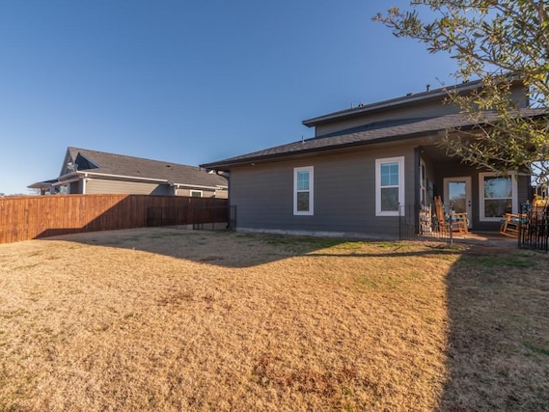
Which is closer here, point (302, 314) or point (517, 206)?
point (302, 314)

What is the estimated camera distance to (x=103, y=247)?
704 centimetres

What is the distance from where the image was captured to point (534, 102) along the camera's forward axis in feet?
6.64

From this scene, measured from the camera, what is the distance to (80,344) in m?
2.27

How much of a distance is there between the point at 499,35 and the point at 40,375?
408 centimetres

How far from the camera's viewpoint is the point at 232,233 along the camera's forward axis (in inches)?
395

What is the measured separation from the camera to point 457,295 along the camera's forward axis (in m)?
3.25

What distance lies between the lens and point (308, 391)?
1.67m

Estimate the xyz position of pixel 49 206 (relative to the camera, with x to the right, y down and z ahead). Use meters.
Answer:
(-8.90, 0.03, 10.10)

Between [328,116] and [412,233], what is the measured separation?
7326 millimetres

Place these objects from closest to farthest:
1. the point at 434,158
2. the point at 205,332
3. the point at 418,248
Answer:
the point at 205,332
the point at 418,248
the point at 434,158

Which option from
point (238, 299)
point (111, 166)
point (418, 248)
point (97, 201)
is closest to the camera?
point (238, 299)

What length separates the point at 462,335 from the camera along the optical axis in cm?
230

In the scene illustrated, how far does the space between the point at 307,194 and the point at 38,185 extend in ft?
81.9

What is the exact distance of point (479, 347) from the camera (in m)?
2.10

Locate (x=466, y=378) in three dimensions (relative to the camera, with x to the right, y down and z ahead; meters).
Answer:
(1.31, 1.17, 1.74)

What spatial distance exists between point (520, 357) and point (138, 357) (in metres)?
3.00

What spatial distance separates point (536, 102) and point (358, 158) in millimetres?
6038

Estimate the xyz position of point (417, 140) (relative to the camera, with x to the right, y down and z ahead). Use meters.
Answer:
(3.73, -1.71, 6.66)

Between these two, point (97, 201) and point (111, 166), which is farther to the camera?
point (111, 166)

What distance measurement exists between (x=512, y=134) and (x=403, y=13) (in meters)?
1.25

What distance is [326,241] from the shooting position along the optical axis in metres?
7.34

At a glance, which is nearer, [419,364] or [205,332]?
[419,364]
